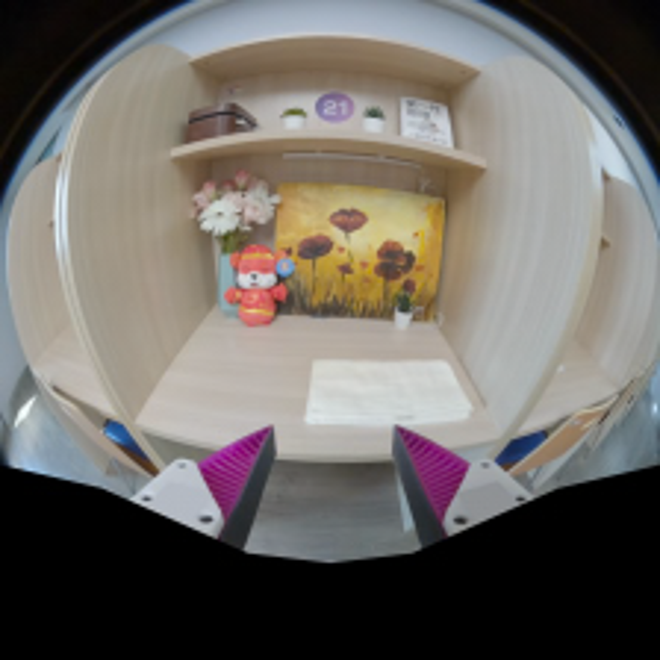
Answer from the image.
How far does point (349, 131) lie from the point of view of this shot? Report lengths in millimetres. The camera is 401 millimetres from point (349, 131).
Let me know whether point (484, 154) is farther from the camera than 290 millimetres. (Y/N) Y
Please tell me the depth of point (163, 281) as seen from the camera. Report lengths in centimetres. About 50.4 centimetres from the camera.
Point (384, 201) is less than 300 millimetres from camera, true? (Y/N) N
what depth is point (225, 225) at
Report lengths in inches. About 22.3 inches.
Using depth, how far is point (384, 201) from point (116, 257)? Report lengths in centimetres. That's roughly 67.0 centimetres.
